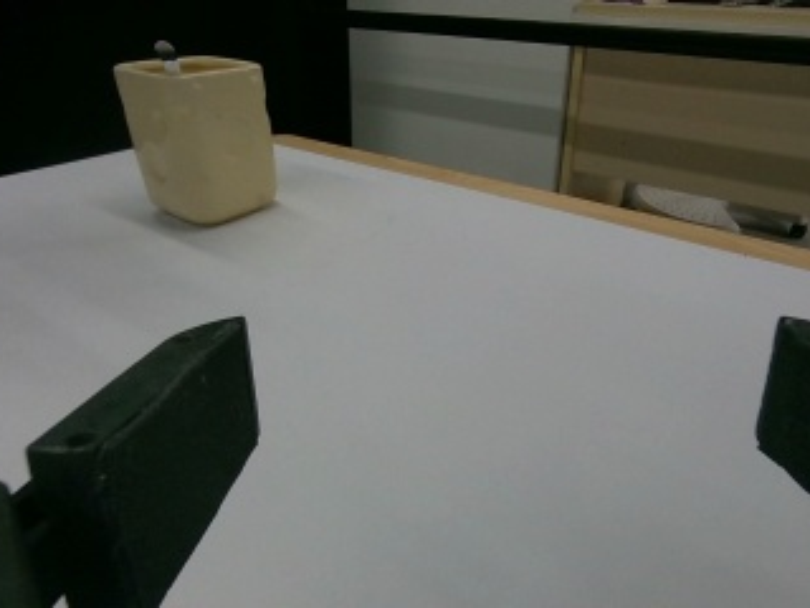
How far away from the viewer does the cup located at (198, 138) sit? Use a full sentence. The estimated depth of the cup located at (198, 138) from the camera is 15.1 in.
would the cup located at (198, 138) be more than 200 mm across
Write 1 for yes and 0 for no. 0
